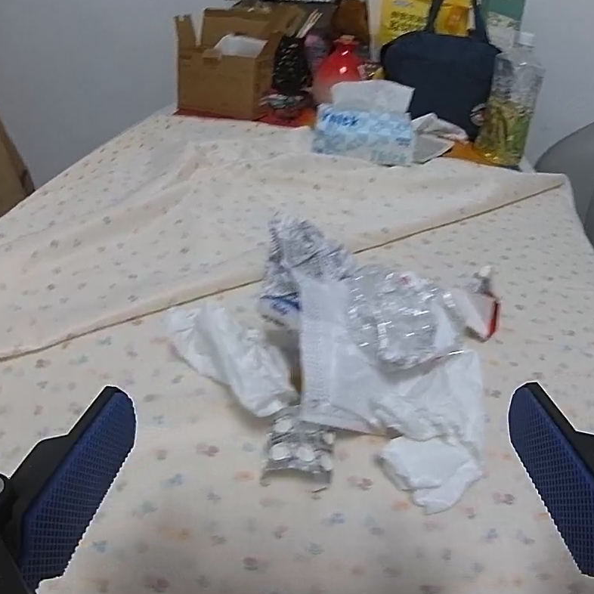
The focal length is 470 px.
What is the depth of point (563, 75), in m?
1.008
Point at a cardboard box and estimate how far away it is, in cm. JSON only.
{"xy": [215, 83], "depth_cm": 72.6}
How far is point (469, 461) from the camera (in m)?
0.244
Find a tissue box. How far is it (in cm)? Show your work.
Pixel: (384, 137)
Edge pixels: (313, 129), (413, 142)
Size in the image = √((413 − 313)² + (142 − 129)²) = 101 px
Physical size ≈ 13.5 cm
Depth = focal length × physical size ÷ size in the image = 470 × 13.5 ÷ 101 = 62.8 cm
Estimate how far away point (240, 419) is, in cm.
26.6
